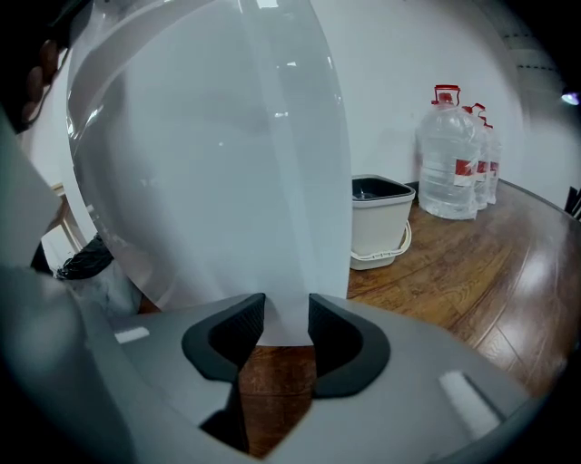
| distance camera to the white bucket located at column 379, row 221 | 24 cm |
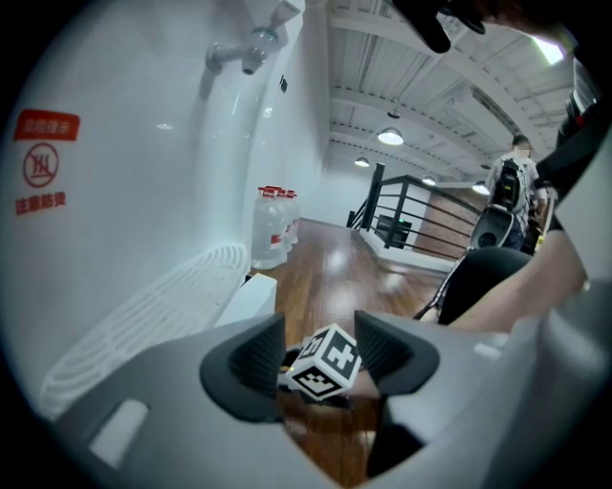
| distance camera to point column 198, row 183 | 11 cm |
